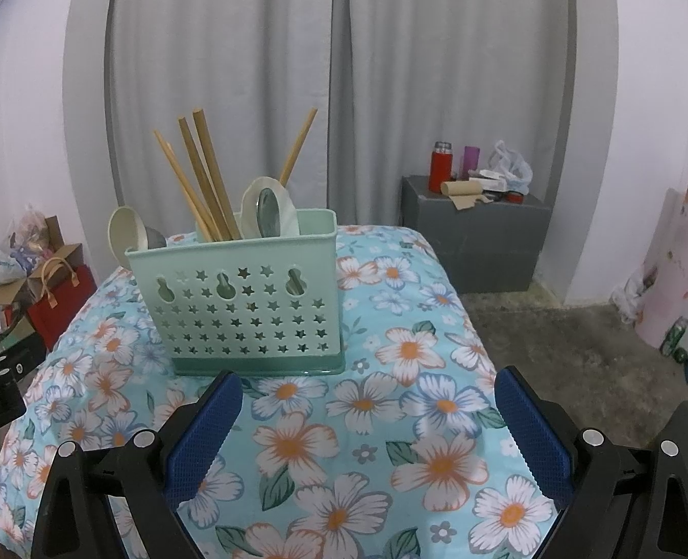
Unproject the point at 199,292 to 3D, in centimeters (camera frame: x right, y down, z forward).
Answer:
(-12.6, 1.0, 25.2)

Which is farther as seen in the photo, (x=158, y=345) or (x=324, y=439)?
(x=158, y=345)

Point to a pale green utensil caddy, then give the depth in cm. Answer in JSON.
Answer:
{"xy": [244, 304], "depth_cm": 26.0}

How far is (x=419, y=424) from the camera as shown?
0.786ft

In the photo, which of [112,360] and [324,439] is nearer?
[324,439]

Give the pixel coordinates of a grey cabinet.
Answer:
[473, 236]

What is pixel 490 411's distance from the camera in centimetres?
24.1

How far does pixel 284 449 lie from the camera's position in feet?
0.721

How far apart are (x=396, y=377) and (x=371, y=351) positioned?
0.133 ft

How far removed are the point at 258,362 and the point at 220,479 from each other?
0.403ft

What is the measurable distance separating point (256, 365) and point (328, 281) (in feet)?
0.390

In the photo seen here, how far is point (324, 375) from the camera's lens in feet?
0.948

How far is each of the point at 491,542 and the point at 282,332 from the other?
250 mm

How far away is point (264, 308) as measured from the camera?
0.263 metres

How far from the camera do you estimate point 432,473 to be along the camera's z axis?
20.0 centimetres

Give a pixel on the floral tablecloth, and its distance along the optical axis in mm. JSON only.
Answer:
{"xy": [402, 409], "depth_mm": 254}

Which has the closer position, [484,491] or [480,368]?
[484,491]

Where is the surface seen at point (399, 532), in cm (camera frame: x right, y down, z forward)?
(3.5, 17.5, 16.2)

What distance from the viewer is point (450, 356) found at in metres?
0.304

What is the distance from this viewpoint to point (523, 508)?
16.0 cm
